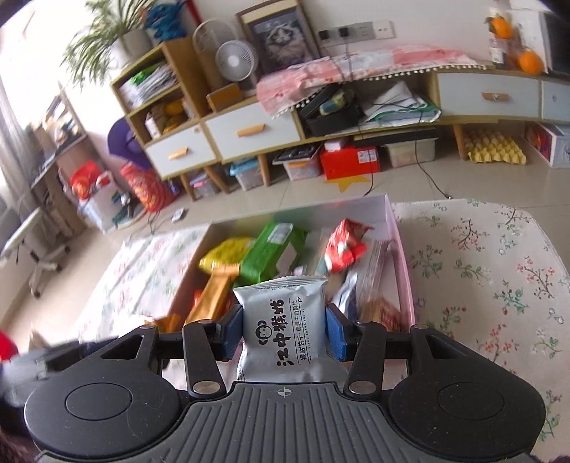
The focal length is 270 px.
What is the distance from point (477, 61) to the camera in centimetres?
57.5

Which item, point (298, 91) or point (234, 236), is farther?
point (298, 91)

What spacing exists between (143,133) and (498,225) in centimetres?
140.5

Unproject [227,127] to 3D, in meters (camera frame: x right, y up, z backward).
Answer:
(-0.236, 0.484, -0.997)

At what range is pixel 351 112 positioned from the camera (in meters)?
0.86

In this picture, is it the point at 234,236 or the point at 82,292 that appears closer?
the point at 234,236

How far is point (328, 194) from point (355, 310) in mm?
842

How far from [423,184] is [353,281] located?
0.83m

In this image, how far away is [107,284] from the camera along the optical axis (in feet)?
1.50

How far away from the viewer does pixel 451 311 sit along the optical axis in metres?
0.22

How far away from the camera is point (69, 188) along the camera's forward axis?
1.44 meters

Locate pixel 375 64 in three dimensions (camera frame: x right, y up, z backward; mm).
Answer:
(312, 628, -727)

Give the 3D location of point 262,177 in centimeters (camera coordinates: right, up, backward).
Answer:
(-10.6, 31.3, -119.0)

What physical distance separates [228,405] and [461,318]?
24.5 cm

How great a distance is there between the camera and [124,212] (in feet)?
5.20

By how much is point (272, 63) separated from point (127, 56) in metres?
0.68

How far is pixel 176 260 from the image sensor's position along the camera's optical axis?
16.79 inches

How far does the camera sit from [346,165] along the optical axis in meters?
1.01

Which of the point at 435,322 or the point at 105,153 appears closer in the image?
the point at 435,322

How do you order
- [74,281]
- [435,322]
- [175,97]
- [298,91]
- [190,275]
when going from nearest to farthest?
[435,322]
[190,275]
[298,91]
[175,97]
[74,281]

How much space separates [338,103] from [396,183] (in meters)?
0.36

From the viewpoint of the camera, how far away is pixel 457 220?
0.29 meters

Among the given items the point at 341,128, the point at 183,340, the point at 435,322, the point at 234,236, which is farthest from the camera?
the point at 341,128
